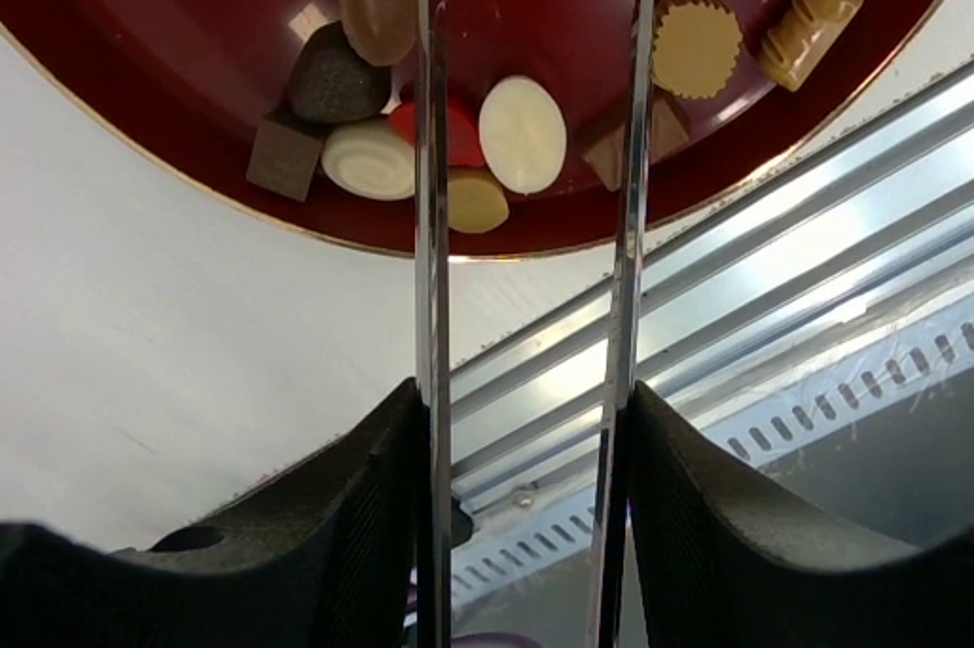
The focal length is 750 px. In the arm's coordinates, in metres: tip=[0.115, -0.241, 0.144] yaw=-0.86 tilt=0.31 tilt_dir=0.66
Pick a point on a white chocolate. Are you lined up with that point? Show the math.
White chocolate: at (523, 131)
Spot straight below the gripper: (520, 177)
Error right in the picture ≈ 0.001 m
Error up in the picture ≈ 0.016 m
Picture right, in the arm's axes = (cos(yaw), sin(yaw)) = (cos(-0.86), sin(-0.86)) = (0.652, -0.758)
Picture up, in the arm's axes = (-sin(yaw), cos(yaw)) = (0.758, 0.652)
Move = error right · picture right + error up · picture up = 0.001 · (0.652, -0.758) + 0.016 · (0.758, 0.652) = (0.013, 0.010) m
Target = tip + move = (0.115, -0.241) + (0.013, 0.010) = (0.128, -0.231) m
Distance to move = √(0.013² + 0.010²) = 0.016 m
Lined up (within 0.02 m)? 0.016 < 0.02, so yes
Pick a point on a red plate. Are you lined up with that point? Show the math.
Red plate: at (173, 27)
Spot straight below the gripper: (520, 177)
Error right in the picture ≈ -0.109 m
Error up in the picture ≈ 0.045 m
Picture right, in the arm's axes = (cos(yaw), sin(yaw)) = (cos(-0.86), sin(-0.86)) = (0.652, -0.758)
Picture up, in the arm's axes = (-sin(yaw), cos(yaw)) = (0.758, 0.652)
Move = error right · picture right + error up · picture up = -0.109 · (0.652, -0.758) + 0.045 · (0.758, 0.652) = (-0.037, 0.112) m
Target = tip + move = (0.115, -0.241) + (-0.037, 0.112) = (0.078, -0.129) m
Distance to move = √((-0.037)² + 0.112²) = 0.118 m
Lined up (within 0.02 m)? 0.118 ≥ 0.02, so no
